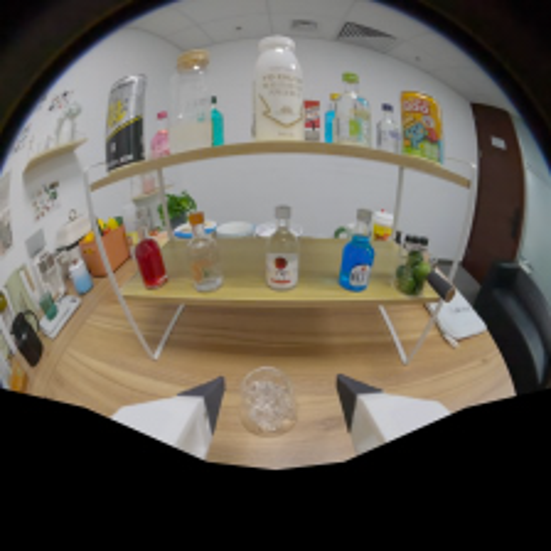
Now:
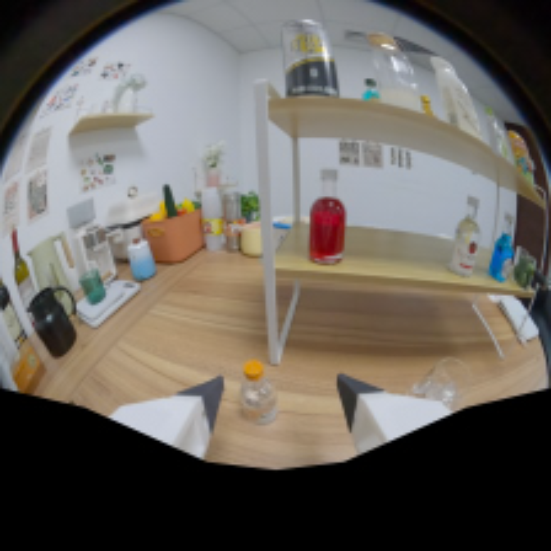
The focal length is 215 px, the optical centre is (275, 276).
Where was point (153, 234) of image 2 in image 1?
[87, 254]
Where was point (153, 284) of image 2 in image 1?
[90, 296]
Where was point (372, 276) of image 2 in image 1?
[177, 298]
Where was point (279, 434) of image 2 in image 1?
hidden
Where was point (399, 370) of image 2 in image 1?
[253, 368]
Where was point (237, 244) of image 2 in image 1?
hidden
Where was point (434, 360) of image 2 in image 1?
[295, 360]
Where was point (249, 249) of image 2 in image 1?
hidden
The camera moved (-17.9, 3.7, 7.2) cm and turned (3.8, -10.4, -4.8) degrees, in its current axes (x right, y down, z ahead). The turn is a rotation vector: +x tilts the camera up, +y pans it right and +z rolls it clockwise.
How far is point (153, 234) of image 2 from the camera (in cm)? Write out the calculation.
In image 1: (87, 254)
Lens distortion: too large to triangulate
Estimated depth ≈ 59.8 cm
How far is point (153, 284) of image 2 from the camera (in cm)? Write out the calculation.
In image 1: (90, 296)
Lens distortion: too large to triangulate
Estimated depth ≈ 53.6 cm
